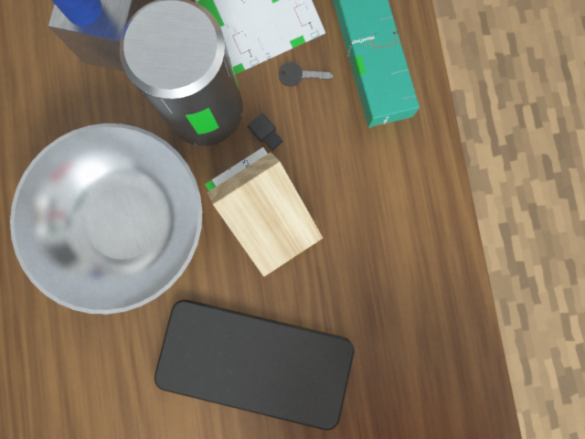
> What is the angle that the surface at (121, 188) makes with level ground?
roughly 1°
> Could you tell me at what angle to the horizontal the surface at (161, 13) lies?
roughly 0°
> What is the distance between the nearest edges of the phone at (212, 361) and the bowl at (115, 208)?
roughly 2.5 cm
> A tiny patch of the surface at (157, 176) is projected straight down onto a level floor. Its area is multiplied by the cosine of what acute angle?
roughly 40°
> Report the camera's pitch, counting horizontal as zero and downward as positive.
roughly 84°
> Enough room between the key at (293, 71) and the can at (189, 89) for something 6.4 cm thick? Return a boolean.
false
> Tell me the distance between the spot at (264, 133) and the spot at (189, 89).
roughly 11.9 cm
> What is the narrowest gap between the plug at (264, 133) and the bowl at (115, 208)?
roughly 6.8 cm
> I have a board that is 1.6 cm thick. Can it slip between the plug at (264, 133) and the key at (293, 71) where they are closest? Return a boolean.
true
